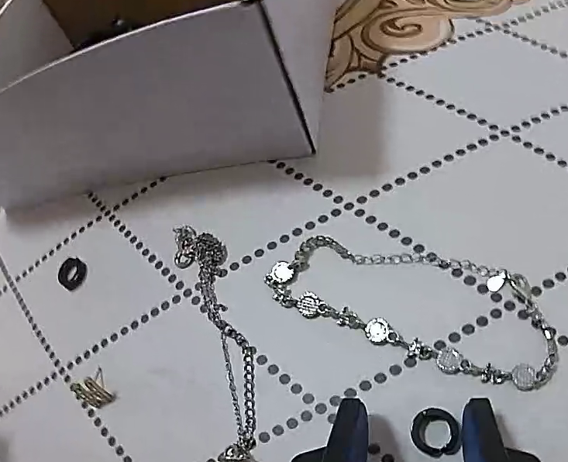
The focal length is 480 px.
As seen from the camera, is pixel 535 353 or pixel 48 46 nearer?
pixel 535 353

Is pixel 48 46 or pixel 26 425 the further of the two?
pixel 48 46

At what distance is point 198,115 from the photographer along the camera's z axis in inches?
6.51

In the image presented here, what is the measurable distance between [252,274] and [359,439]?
0.240ft

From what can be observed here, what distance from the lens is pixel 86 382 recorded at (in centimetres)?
16.4

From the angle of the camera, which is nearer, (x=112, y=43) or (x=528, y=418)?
(x=528, y=418)

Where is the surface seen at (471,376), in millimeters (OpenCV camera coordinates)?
(52, 41, 122)

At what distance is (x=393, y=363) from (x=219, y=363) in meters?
0.06

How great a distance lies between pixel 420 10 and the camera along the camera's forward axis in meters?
0.21

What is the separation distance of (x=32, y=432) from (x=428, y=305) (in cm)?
16.1

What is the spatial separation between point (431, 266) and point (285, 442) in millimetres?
70

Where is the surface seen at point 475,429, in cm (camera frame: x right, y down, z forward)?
(4.2, 4.5, 9.5)

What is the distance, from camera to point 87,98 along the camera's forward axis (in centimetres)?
15.9

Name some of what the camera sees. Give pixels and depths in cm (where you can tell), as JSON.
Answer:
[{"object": "gold earring", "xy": [96, 390], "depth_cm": 16.1}, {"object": "small black ring", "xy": [435, 430]}, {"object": "silver charm bracelet", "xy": [418, 316]}, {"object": "pendant necklace", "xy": [235, 363]}]

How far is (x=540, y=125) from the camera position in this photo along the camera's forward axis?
0.516 ft

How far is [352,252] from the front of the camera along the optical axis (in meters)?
0.15

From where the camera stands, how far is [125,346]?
166mm

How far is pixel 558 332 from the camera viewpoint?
0.12 metres
